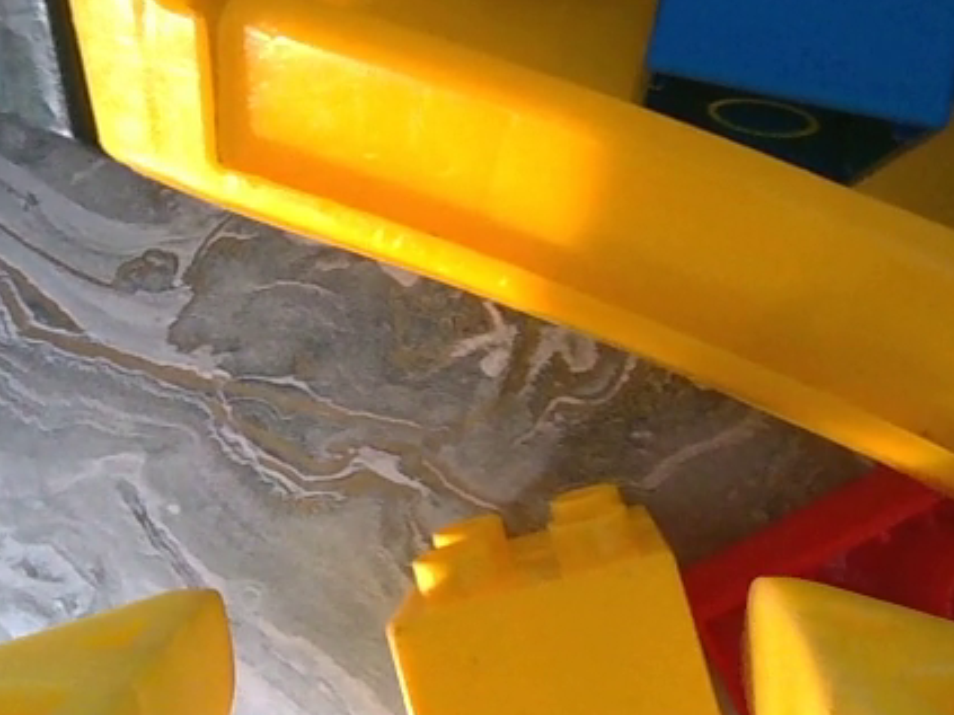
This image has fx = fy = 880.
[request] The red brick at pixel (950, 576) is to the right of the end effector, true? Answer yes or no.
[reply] Yes.
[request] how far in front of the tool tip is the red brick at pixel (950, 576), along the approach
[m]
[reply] 0.005
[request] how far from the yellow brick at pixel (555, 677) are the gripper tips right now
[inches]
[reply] 0.3
